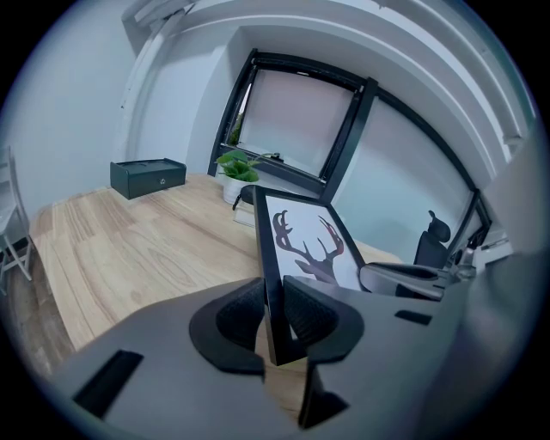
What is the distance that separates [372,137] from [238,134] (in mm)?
1058

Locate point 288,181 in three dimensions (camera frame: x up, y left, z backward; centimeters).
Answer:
(25.1, -11.3, -90.9)

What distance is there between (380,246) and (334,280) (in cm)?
122.7

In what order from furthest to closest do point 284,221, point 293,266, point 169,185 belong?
point 169,185, point 284,221, point 293,266

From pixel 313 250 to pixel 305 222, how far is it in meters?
0.041

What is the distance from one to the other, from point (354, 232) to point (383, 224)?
0.271m

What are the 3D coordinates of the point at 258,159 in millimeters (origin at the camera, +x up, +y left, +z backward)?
(422, 106, -904)

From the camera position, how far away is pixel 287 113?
0.856 meters

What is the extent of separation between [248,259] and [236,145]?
1102mm

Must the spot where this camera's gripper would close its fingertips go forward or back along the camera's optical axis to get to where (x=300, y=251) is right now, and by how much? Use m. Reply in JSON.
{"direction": "forward", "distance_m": 0.033}

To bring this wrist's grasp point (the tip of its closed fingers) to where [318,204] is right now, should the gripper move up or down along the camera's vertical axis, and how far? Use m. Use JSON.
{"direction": "up", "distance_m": 0.074}

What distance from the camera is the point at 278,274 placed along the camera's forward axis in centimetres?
11.9

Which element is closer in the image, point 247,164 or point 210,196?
point 247,164

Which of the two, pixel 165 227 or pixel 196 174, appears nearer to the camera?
pixel 165 227

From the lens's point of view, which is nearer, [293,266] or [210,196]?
[293,266]

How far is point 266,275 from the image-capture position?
0.380ft

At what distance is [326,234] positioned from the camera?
17.0 centimetres

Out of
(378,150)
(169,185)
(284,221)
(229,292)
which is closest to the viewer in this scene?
(229,292)

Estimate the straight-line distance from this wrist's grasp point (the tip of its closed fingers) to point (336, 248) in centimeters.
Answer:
9.1

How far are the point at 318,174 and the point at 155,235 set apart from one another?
1068mm

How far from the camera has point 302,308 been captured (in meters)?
0.080

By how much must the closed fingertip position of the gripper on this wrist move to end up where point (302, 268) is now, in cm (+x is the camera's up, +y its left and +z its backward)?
(-0.3, -2.4, -2.3)

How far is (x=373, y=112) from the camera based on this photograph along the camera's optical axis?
2.102 ft

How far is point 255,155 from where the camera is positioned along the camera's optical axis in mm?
915

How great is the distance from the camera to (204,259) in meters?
0.213

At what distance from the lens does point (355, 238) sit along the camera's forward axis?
3.228 feet

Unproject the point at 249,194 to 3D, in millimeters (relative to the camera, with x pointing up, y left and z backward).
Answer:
(65, 68, -377)
